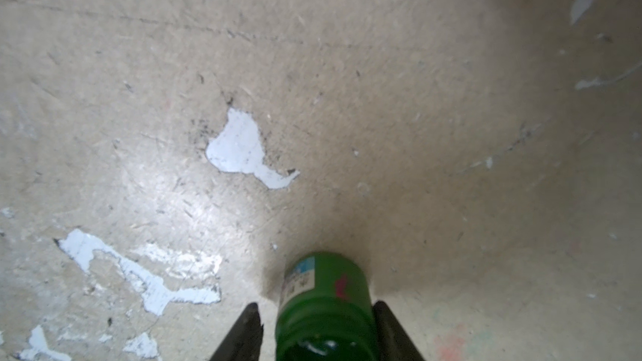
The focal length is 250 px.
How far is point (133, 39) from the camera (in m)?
0.076
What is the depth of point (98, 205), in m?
0.092
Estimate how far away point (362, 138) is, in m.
0.085
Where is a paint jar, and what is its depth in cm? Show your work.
Location: (327, 351)
Edge pixels: (276, 325), (375, 325)
Apparent span = 375 − 276 = 99 px
Real span ≈ 3.0 cm
Distance from the camera = focal length × real span ÷ apparent span = 250 × 3.0 ÷ 99 = 7.6 cm
